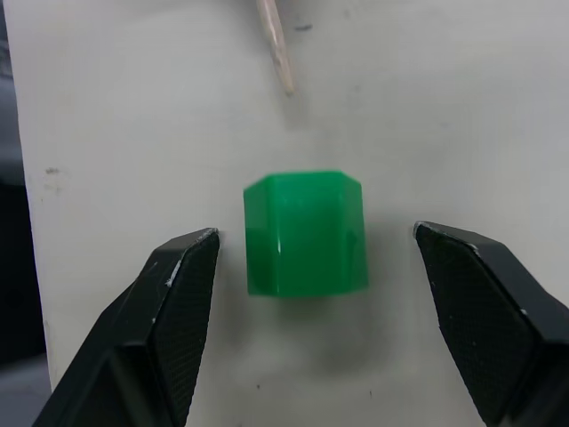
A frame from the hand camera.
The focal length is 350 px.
the small green plastic cube, width about 3.3 centimetres
Along the viewing direction, how far away is the small green plastic cube? about 8.1 centimetres
